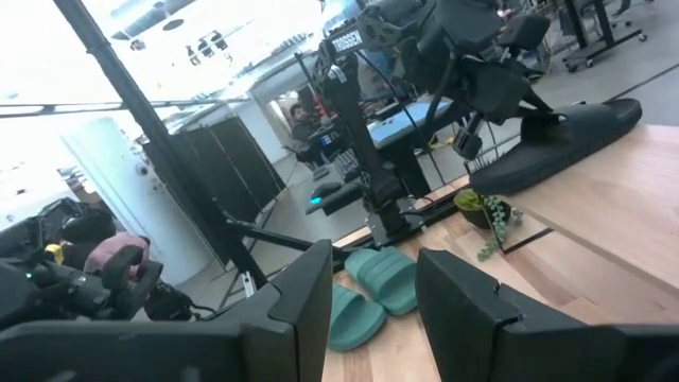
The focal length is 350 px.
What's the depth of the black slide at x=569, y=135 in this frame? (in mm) 437
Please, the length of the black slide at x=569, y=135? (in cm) 24.9
